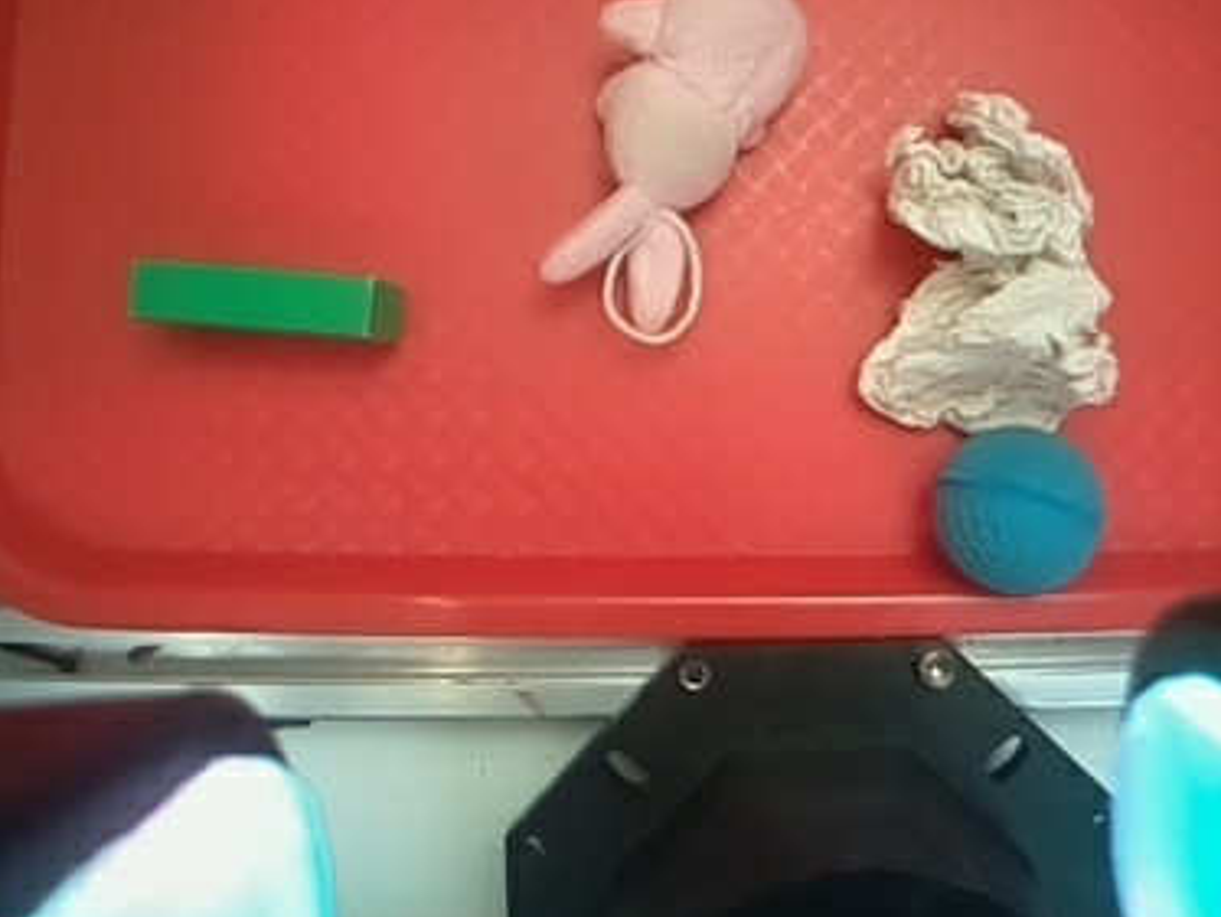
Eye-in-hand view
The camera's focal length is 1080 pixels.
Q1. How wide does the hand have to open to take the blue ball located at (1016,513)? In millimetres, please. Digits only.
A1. 42

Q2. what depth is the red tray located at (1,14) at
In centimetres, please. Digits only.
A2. 28.3

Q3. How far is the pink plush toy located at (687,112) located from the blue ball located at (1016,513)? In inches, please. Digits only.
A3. 5.0

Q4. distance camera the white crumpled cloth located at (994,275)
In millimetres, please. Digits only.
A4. 274

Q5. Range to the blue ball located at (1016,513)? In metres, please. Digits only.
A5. 0.266

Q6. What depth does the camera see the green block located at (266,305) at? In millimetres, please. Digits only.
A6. 256

